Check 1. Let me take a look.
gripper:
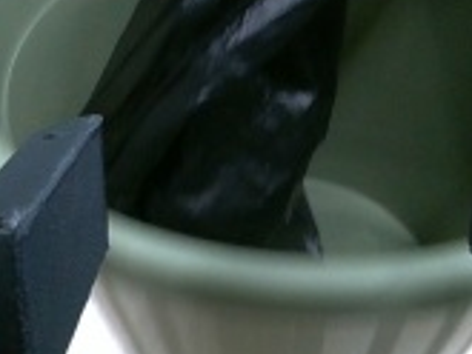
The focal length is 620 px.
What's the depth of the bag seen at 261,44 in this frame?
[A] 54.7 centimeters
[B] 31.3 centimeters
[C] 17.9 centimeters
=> C
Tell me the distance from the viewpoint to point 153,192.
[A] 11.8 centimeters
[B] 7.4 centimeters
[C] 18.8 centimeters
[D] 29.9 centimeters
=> C
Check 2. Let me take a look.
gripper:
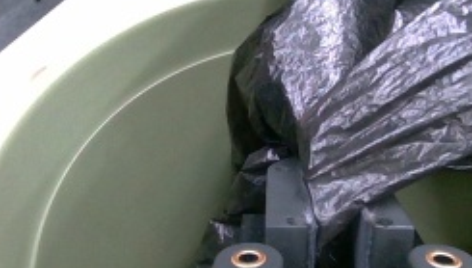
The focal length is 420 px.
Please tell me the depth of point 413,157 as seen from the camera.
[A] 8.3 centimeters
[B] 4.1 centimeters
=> A
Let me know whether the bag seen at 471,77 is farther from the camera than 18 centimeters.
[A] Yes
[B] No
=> B
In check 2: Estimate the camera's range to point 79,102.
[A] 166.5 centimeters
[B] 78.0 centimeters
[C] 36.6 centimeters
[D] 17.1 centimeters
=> D
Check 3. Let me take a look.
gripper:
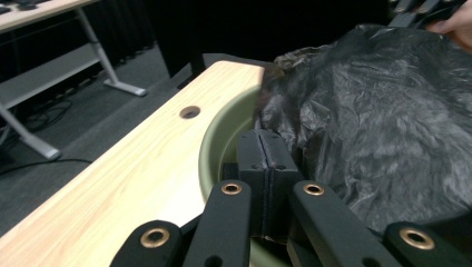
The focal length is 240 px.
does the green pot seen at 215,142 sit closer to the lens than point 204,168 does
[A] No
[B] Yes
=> A
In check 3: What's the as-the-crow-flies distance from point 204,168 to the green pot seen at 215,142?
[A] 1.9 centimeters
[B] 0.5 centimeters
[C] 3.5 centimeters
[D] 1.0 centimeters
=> C
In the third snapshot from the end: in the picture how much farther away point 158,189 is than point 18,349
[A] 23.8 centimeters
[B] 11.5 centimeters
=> B
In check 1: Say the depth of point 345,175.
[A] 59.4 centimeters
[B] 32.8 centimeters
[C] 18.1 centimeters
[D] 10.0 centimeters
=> B
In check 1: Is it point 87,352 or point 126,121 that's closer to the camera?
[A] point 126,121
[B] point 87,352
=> A
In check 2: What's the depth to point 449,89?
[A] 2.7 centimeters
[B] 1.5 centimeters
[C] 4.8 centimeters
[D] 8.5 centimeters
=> D
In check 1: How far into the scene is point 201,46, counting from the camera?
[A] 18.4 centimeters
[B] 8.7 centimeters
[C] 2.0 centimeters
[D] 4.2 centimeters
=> A
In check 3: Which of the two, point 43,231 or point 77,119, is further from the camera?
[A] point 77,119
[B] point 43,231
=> A
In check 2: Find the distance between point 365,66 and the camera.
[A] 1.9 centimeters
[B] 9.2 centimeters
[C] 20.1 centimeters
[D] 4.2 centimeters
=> B
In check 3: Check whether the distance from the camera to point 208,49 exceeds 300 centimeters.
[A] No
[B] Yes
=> A
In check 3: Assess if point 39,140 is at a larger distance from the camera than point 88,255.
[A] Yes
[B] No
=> A
